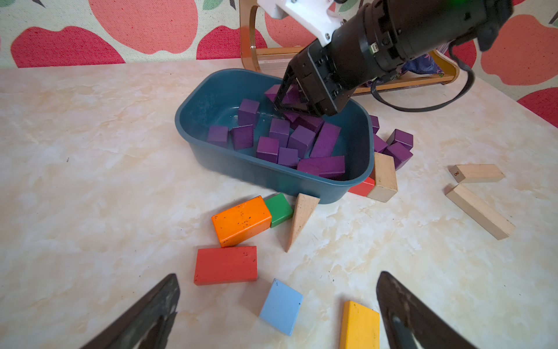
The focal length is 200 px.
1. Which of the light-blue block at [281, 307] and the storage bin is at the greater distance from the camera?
storage bin
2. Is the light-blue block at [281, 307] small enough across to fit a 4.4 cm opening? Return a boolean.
True
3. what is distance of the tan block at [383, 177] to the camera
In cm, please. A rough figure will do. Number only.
26
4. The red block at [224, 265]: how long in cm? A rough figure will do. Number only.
6
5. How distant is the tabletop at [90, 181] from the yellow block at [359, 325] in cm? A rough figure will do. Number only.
34
